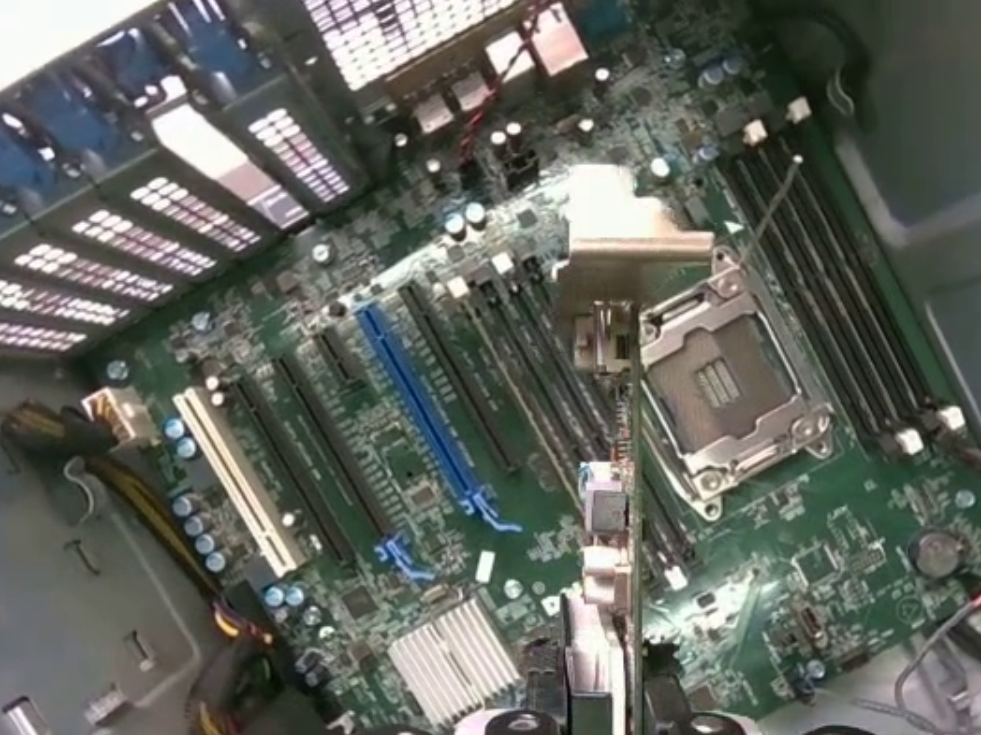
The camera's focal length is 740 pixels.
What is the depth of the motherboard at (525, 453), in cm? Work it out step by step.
Physical span ≈ 30.7 cm
Edges: (247, 582), (895, 284)
Span in pixels = √((895 − 247)² + (582 − 284)²) = 713 px
Depth = focal length × physical span ÷ span in pixels = 740 × 30.7 ÷ 713 = 31.9 cm
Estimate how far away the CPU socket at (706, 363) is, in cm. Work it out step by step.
Physical span ≈ 8.3 cm
Edges: (670, 300), (767, 469)
Span in pixels = √((767 − 670)² + (469 − 300)²) = 195 px
Depth = focal length × physical span ÷ span in pixels = 740 × 8.3 ÷ 195 = 31.5 cm
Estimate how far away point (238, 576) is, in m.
0.314
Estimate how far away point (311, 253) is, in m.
0.308
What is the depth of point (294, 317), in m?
0.309
